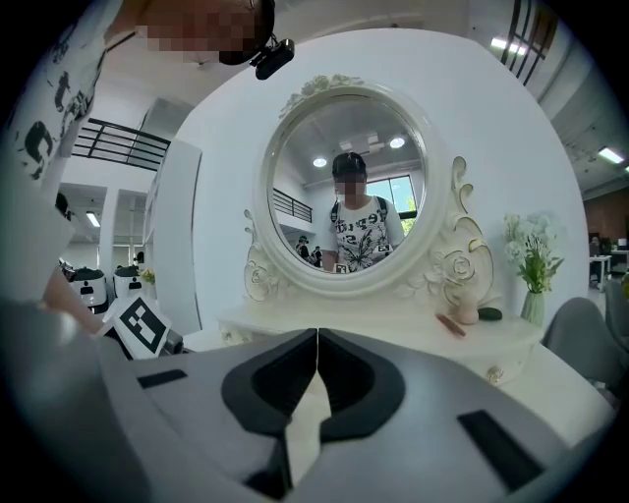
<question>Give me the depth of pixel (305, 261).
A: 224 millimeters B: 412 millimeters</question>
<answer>B</answer>
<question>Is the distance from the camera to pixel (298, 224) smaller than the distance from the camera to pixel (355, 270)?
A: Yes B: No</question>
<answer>B</answer>
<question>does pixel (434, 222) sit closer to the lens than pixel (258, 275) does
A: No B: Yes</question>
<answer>B</answer>
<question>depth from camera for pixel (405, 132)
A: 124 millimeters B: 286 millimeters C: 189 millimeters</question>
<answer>B</answer>
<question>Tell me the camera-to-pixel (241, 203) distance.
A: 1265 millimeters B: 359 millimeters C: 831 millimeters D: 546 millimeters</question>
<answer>D</answer>
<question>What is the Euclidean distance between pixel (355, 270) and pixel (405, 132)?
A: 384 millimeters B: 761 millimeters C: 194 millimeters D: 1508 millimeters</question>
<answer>A</answer>
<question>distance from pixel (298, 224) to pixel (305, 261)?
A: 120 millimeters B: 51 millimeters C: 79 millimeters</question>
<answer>A</answer>
